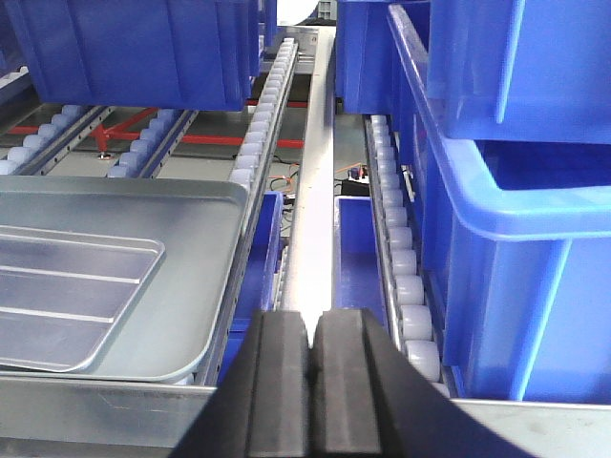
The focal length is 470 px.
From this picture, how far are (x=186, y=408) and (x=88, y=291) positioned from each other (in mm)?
143

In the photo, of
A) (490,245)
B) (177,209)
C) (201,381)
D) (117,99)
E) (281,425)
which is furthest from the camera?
(117,99)

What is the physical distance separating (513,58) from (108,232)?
378mm

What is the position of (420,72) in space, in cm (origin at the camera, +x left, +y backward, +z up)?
(-8.7, -35.8, 10.6)

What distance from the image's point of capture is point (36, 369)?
307 millimetres

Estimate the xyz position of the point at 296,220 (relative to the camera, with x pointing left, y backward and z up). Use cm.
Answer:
(0.9, -47.9, -0.8)

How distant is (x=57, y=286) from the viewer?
15.34 inches

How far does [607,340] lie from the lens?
25.8cm

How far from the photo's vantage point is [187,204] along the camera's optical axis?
19.56 inches

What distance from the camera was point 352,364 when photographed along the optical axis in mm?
92

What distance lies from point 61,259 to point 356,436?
0.410 m

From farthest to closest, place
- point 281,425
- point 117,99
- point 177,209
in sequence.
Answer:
point 117,99 → point 177,209 → point 281,425

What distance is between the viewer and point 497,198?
0.215 m

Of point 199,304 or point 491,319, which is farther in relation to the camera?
point 199,304

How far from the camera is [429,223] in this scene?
0.395 m

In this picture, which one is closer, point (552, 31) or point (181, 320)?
point (552, 31)

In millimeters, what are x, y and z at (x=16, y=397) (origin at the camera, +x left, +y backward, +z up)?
(184, -302, -118)

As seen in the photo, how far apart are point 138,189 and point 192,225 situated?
92mm

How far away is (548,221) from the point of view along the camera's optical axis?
8.13 inches

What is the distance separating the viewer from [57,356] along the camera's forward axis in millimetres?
323

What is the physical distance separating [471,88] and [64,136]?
0.605m
